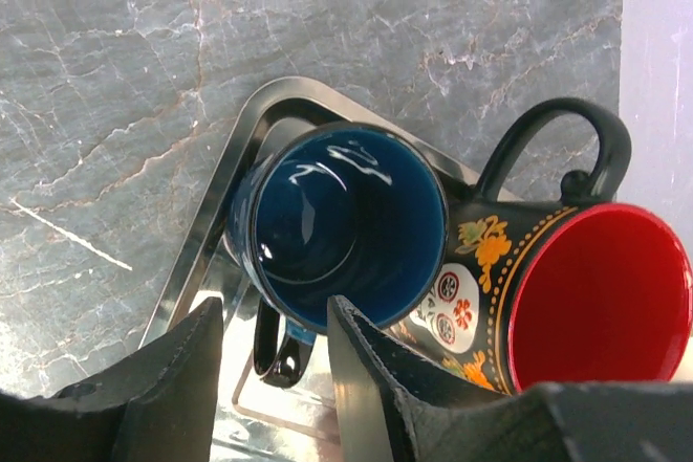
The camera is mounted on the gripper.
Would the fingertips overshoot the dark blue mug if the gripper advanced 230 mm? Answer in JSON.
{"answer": true}
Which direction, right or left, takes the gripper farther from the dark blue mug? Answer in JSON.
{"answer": "left"}
